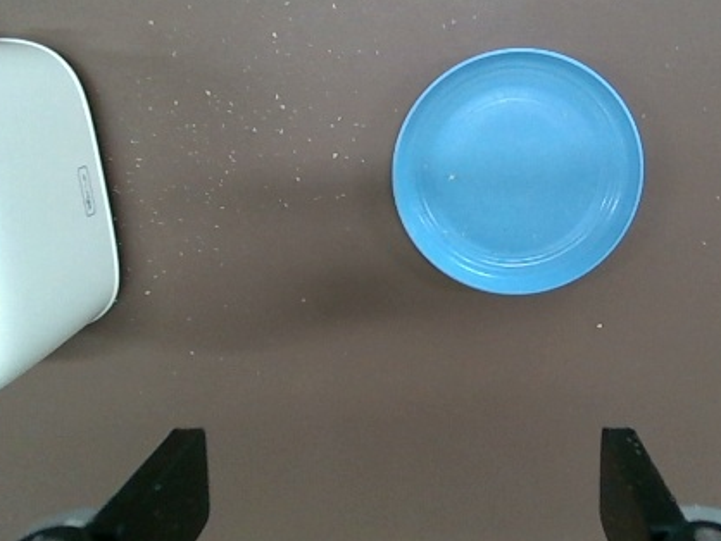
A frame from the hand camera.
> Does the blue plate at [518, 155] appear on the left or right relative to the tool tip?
right
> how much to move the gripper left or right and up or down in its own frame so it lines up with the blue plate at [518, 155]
2.6 in right, then 2.2 in up
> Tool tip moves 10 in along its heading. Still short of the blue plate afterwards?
yes
